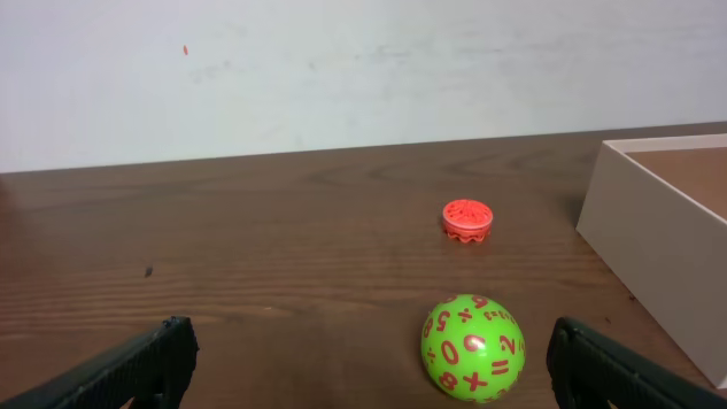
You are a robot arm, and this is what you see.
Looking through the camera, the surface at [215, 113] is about 22.3 in away.
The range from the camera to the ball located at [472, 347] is 8.4 in.
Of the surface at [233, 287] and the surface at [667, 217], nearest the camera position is the surface at [667, 217].
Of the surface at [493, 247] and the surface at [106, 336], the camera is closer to the surface at [106, 336].
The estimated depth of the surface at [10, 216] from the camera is 19.0 in.
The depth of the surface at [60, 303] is 13.5 in.
